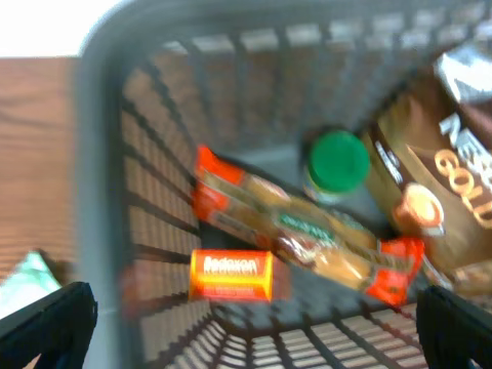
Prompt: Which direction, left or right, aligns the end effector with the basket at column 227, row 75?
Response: left

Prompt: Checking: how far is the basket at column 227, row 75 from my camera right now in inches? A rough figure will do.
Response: 11 inches

